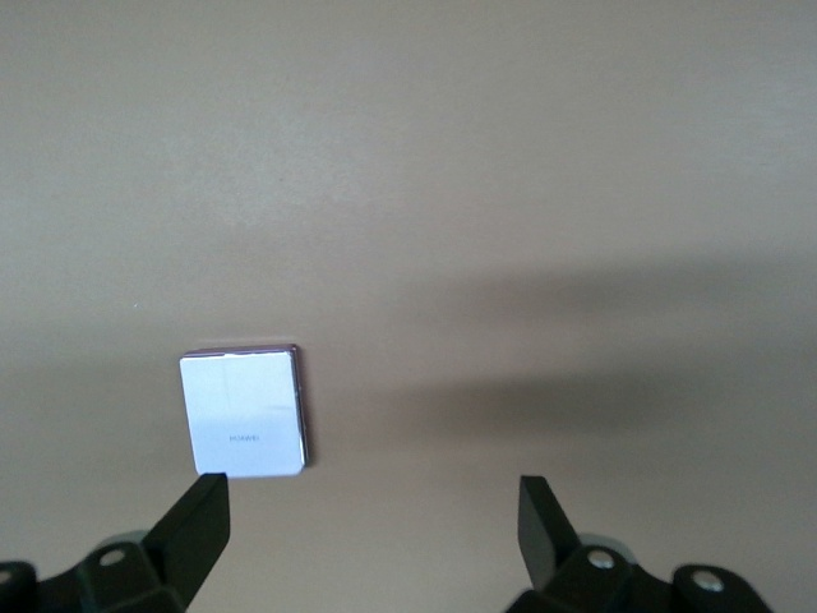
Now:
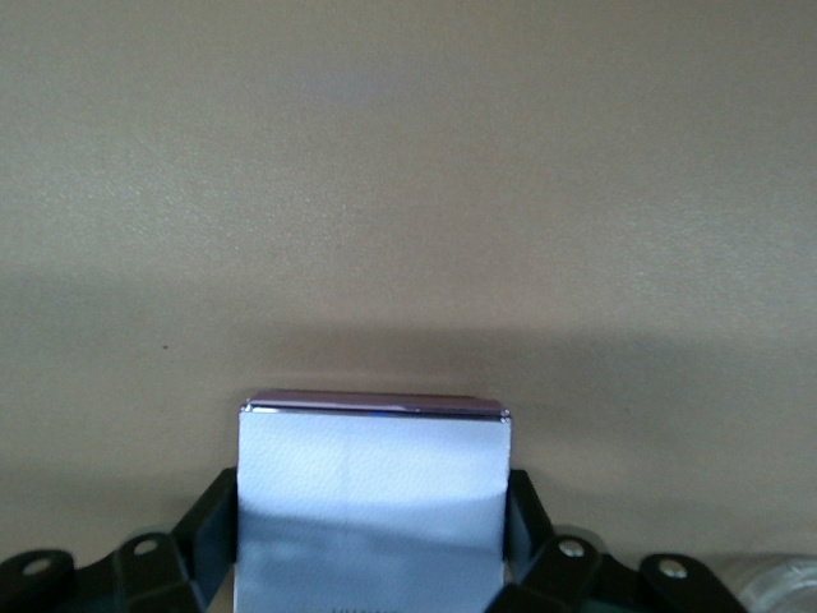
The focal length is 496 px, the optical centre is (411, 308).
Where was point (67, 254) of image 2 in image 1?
[711, 124]
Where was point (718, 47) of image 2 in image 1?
out of view
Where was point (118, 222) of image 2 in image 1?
[737, 101]
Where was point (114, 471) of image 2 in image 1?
[746, 233]
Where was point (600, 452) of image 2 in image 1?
out of view
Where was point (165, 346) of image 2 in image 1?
[768, 161]
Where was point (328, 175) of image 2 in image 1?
out of view
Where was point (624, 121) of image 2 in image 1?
out of view
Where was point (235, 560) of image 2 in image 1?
on the gripper
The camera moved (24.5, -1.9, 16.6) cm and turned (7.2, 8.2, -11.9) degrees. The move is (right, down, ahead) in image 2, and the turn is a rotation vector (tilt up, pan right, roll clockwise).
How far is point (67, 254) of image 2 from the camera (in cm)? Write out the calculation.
Match in image 1: (711, 124)
Lens distortion: small
Without the rotation = (711, 124) rotated by (-7.2, -8.2, 11.9) degrees = (636, 254)
Parallax in x = 636 − 67 = 569 px
Pixels from centre = 636 − 411 = 225 px
Depth = (focal length × move right − pixels from centre × move ahead) ÷ parallax = (496 × 24.5 − 225 × 16.6) ÷ 569 = (12152 − 3735) ÷ 569 = 8417 ÷ 569 = 14.8 cm
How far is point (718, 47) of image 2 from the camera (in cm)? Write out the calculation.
Match in image 1: out of view, so can't triangulate
Estimated depth ≈ 14.9 cm
